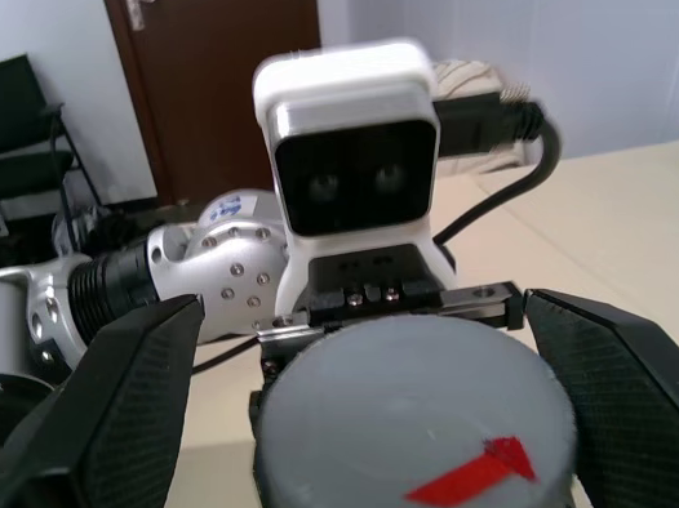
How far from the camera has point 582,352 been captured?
78 millimetres

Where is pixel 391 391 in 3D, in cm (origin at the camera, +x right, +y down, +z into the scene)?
(0.8, 2.0, 7.6)

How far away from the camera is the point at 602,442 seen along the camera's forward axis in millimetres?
72

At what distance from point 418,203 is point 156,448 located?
0.332 feet

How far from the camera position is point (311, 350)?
86 millimetres

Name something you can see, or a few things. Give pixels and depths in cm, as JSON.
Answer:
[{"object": "grey lid", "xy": [418, 459], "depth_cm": 6.6}]

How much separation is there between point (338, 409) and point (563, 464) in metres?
0.031

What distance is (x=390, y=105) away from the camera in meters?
0.125

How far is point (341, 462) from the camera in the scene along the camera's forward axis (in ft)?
0.219

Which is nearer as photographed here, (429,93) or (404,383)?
(404,383)

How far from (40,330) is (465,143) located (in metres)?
0.208

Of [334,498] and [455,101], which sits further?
[455,101]

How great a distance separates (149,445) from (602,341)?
0.066 m

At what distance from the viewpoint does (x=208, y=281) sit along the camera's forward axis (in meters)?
0.232

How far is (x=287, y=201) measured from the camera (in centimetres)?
14.1

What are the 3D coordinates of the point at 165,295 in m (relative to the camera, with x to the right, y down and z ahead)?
(-0.081, 0.019, 0.235)

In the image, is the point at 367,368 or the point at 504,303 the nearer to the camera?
the point at 367,368

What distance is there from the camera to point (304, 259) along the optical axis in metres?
0.165
